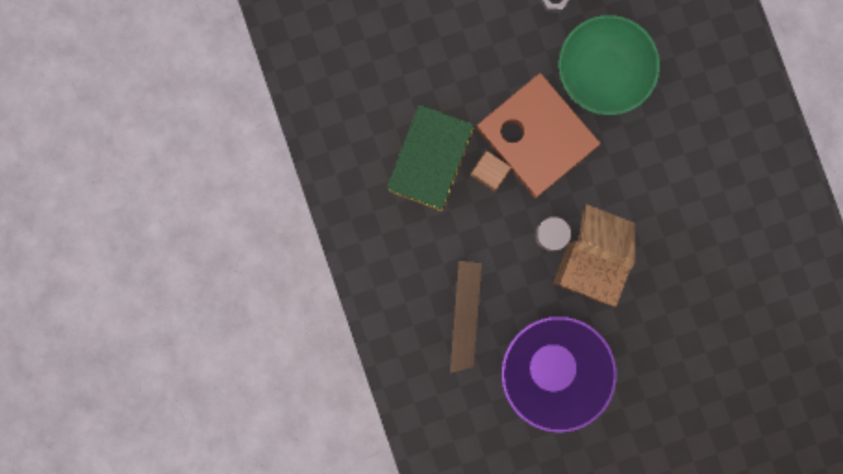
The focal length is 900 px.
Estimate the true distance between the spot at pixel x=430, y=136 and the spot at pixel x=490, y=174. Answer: 3 inches.
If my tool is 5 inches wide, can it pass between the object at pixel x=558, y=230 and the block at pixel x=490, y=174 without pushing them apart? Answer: No.
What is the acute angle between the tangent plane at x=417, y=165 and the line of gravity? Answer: 90°.
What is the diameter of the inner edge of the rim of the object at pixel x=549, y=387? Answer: 5 inches.
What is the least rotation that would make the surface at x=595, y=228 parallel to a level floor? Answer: 62°.
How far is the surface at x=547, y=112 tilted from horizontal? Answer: 0°.
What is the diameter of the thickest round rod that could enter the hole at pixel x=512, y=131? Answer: 1 inch.
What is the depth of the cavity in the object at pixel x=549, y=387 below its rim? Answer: 3 inches.
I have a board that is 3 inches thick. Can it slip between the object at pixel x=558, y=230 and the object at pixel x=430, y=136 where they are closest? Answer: Yes.
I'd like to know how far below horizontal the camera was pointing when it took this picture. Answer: 87°.
